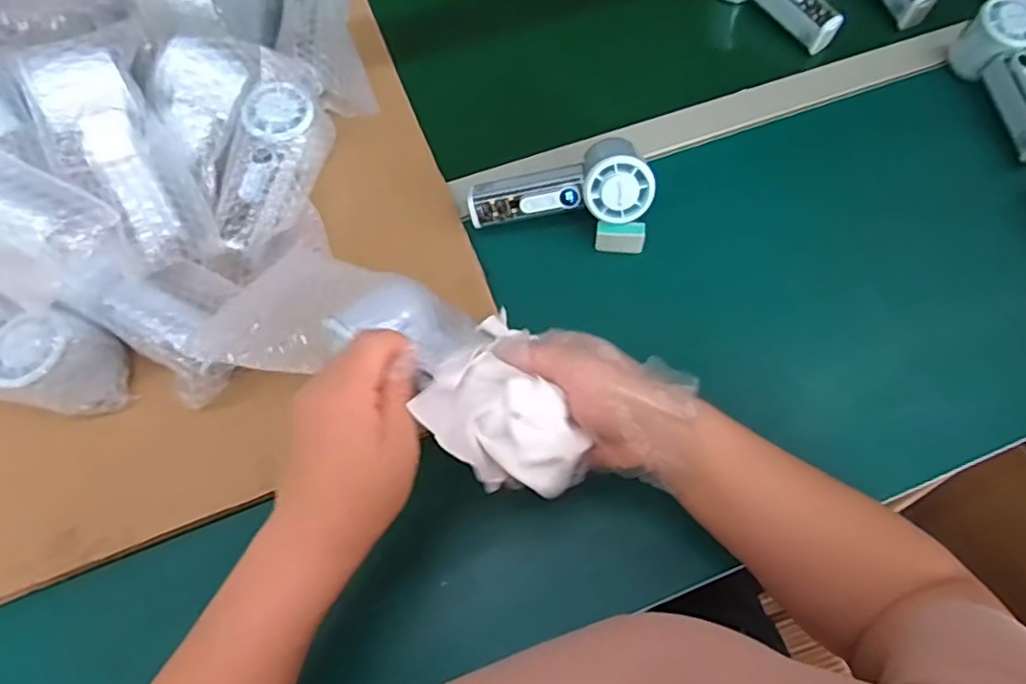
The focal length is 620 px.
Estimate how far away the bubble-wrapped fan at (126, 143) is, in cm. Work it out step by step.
Edge pixels: (47, 45), (175, 262)
Real size: about 18.6 cm
Size in the image = sqrt((175 - 47)^2 + (262 - 45)^2) = 252 px
Depth = focal length * real size / size in the image = 620 * 18.6 / 252 = 45.8 cm
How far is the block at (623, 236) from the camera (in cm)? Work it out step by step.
Edge pixels: (595, 236), (645, 239)
Real size: about 4.3 cm
Size in the image = sqrt((645 - 595)^2 + (239 - 236)^2) = 50 px
Depth = focal length * real size / size in the image = 620 * 4.3 / 50 = 53.3 cm
